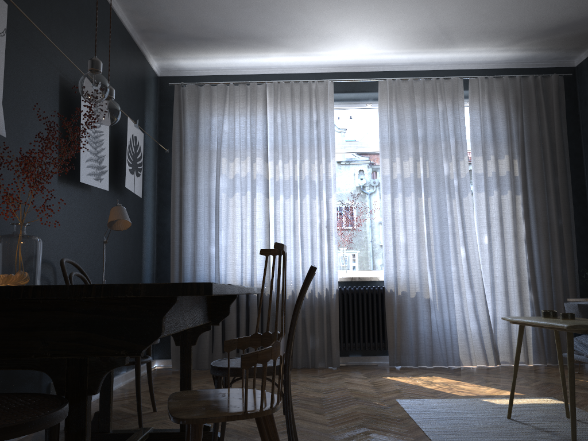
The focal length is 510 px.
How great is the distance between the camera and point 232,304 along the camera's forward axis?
480cm

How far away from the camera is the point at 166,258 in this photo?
16.5 ft

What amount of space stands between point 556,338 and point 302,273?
8.08 ft

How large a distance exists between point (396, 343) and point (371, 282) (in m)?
0.64

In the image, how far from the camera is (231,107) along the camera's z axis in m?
5.03

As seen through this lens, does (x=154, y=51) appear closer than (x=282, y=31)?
No

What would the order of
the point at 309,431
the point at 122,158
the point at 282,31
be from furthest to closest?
1. the point at 282,31
2. the point at 122,158
3. the point at 309,431

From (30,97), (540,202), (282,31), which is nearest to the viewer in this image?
(30,97)

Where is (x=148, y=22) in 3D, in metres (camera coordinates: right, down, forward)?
(-1.24, -1.75, 4.33)

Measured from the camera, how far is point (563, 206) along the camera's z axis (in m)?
4.83

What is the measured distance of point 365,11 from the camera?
4224mm

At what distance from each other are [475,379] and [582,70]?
3319 mm

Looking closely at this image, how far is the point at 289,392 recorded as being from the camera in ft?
6.86

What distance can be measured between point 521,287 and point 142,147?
366cm

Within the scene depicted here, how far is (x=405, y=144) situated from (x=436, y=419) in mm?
2867

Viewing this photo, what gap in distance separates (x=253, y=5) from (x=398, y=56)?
5.44 ft

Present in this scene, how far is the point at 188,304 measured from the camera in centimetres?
200

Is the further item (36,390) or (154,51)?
(154,51)

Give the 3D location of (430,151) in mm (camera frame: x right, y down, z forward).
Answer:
(1328, -748, 4959)

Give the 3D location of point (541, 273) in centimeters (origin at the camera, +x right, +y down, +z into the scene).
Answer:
(233, 42, 480)

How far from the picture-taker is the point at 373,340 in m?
4.86

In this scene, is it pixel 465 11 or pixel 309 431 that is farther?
pixel 465 11

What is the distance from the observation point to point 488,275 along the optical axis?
4.80 metres
